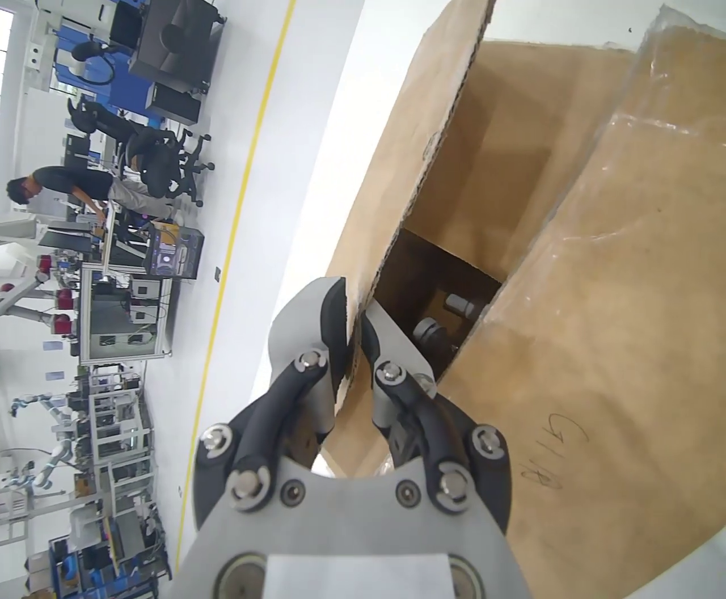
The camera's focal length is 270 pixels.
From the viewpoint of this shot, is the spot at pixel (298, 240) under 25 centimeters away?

No.

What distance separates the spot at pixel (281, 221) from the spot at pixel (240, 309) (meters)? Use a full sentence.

The 3D distance between the spot at pixel (281, 221) and the spot at pixel (240, 309) comes to 0.749 meters.

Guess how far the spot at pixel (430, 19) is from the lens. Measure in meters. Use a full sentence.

The spot at pixel (430, 19) appears at a camera distance of 0.329 meters.

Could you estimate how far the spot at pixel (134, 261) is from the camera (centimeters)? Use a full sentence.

In camera coordinates, the spot at pixel (134, 261) has a depth of 254.2 centimeters.

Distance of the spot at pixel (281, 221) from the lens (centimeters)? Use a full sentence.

In this image, the depth of the spot at pixel (281, 221) is roughly 164.5 centimeters.

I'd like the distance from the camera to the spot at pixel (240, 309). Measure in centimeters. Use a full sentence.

The distance from the camera to the spot at pixel (240, 309) is 198.0 centimeters.

